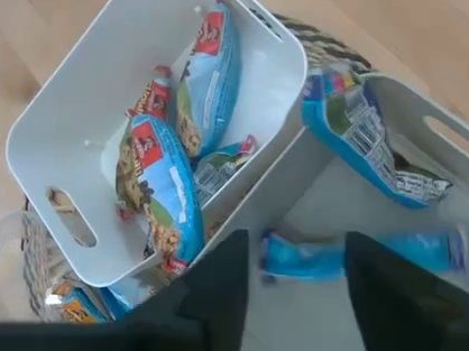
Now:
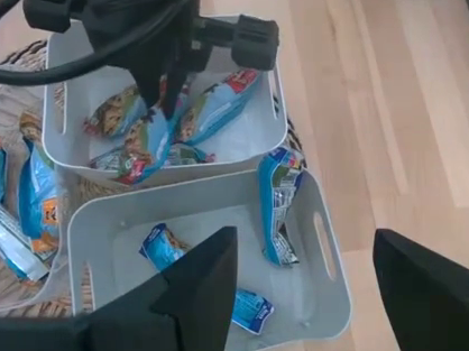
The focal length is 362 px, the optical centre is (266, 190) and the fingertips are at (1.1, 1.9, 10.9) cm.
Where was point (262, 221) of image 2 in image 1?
[362, 175]
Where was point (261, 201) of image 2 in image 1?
[342, 157]
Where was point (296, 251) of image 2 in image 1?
[440, 175]
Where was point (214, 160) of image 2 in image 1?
[255, 143]
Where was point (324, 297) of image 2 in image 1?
out of view
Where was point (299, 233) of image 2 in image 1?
[426, 154]
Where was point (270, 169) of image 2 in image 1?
[319, 116]
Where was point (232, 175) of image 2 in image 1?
[290, 148]
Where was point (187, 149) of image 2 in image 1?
[215, 156]
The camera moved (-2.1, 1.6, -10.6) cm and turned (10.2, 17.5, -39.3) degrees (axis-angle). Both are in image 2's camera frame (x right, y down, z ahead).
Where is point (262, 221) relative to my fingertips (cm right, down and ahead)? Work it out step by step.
In image 1: (362, 175)
Lens distortion: small
Corrected for the turn = (362, 175) rotated by (-10.2, -17.5, 39.3) degrees = (225, 262)
Parallax in y = 262 - 221 = 41 px
Pixels from centre = 262 - 190 = 72 px
Depth = (focal length * move down - pixels from centre * move ahead) / parallax = (362 * 1.6 - 72 * (-10.6)) / 41 = (579.2 - (-763.2)) / 41 = 1342.4 / 41 = 32.7 cm
Right of the camera = (x - centre x) * depth / focal length = (262 - 266) * 32.7 / 362 = -0.4 cm
Down from the camera = (y - centre y) * depth / focal length = (221 - 190) * 32.7 / 362 = 2.8 cm
From the fingertips = (right, down, depth) - fingertips = (-0.4, 2.8, 32.7) - (1.1, 1.9, 10.9) = (-1.5, 0.9, 21.8) cm
Would closing now pinch that exact spot? no
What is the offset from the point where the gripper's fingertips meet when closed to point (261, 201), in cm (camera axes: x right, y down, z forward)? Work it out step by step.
In image 1: (342, 157)
Lens distortion: small
Corrected for the turn = (342, 157) rotated by (-10.2, -17.5, 39.3) degrees = (221, 236)
Parallax in x = 221 - 261 = -40 px
Pixels from centre = 221 - 266 = -45 px
Depth = (focal length * move right - pixels from centre * move ahead) / parallax = (362 * (-2.1) - (-45) * (-10.6)) / (-40) = (-760.2 - 477) / (-40) = -1237.2 / (-40) = 30.9 cm
Right of the camera = (x - centre x) * depth / focal length = (261 - 266) * 30.9 / 362 = -0.4 cm
Down from the camera = (y - centre y) * depth / focal length = (201 - 190) * 30.9 / 362 = 0.9 cm
From the fingertips = (right, down, depth) - fingertips = (-0.4, 0.9, 30.9) - (1.1, 1.9, 10.9) = (-1.5, -1.0, 20.0) cm
Would closing now pinch that exact spot? no
